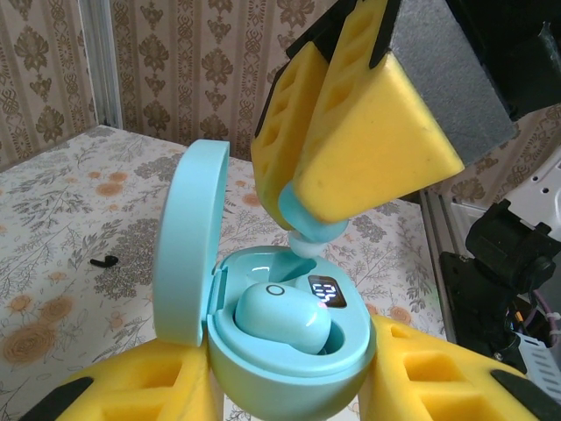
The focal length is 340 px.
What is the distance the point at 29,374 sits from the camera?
1.009ft

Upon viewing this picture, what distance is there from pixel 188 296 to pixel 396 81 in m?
0.063

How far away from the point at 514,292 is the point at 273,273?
422 millimetres

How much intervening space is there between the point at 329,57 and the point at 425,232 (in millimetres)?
542

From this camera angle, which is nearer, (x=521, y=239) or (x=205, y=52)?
(x=521, y=239)

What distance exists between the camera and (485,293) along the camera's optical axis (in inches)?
16.79

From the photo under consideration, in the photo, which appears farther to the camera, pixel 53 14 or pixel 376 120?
pixel 53 14

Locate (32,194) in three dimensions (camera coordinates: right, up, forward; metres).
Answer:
(-0.384, 0.026, 0.517)

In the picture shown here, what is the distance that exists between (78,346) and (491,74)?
39.5cm

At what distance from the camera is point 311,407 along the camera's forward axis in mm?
66

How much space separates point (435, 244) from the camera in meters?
0.574

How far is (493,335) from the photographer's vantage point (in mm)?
414

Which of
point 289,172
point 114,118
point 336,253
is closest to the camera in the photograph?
point 289,172

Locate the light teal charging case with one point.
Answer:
(289, 368)

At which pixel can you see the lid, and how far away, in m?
(193, 245), 0.059 m

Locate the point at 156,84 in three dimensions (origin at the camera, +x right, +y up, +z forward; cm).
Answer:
(-27.9, 27.7, 74.5)

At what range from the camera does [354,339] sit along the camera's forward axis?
0.237 ft

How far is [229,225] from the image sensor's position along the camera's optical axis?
53.0cm

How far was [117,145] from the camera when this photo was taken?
26.99 inches
